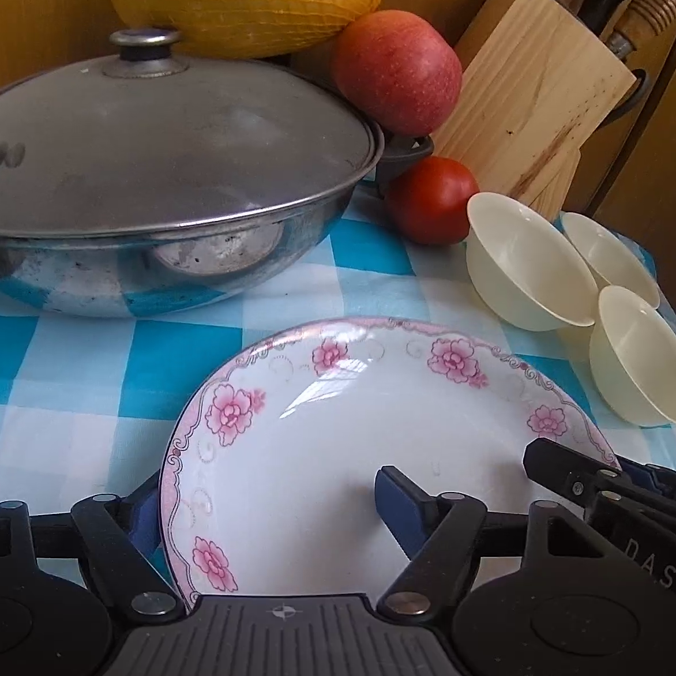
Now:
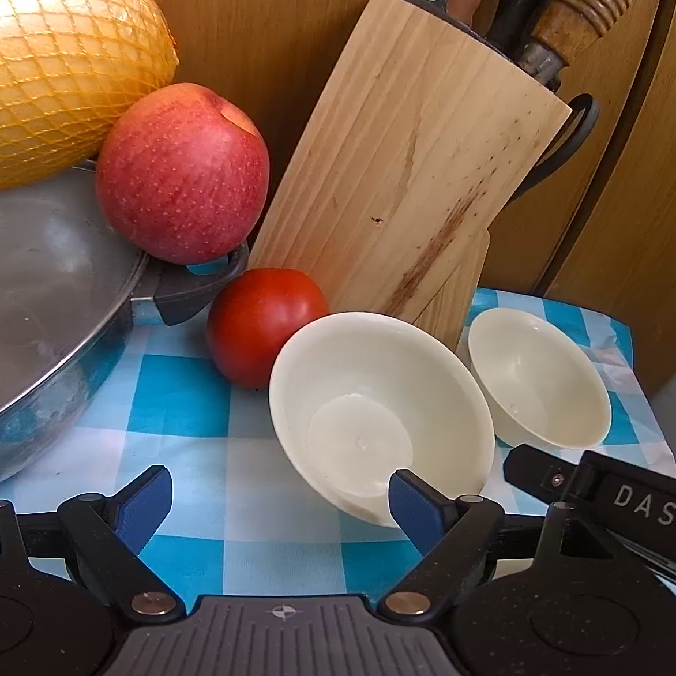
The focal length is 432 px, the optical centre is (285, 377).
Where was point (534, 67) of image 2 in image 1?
[616, 48]
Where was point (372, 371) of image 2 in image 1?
[511, 237]
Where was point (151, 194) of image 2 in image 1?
[407, 77]
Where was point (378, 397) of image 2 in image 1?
[514, 257]
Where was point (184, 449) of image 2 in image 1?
[387, 280]
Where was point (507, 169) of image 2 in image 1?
[595, 109]
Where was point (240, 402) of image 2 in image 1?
[415, 253]
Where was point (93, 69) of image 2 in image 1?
out of view
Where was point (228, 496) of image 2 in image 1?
[430, 315]
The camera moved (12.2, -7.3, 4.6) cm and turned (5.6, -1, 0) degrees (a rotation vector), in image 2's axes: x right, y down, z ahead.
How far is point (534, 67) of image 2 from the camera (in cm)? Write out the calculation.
Same point in image 1: (616, 48)
Lens distortion: too large to triangulate
Estimated depth ≈ 13.6 cm
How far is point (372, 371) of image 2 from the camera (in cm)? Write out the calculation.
Same point in image 1: (511, 237)
Lens distortion: too large to triangulate
Estimated depth ≈ 23.2 cm
